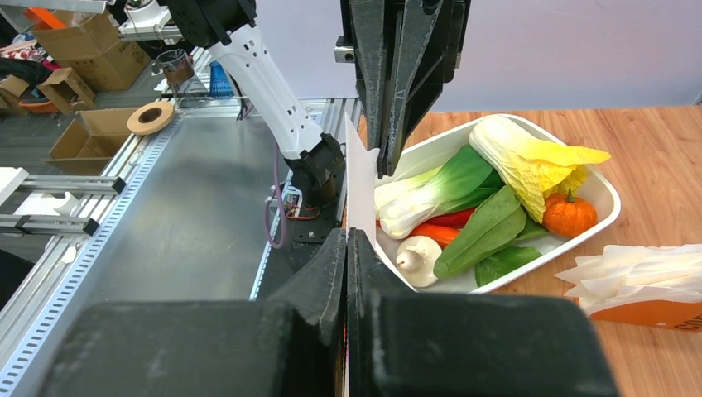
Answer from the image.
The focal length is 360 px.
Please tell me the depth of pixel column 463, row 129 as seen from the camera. About 64.1 cm.
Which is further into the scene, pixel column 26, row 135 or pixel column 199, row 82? That would be pixel column 26, row 135.
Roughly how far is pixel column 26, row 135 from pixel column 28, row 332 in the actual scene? They're about 273.3 cm apart.
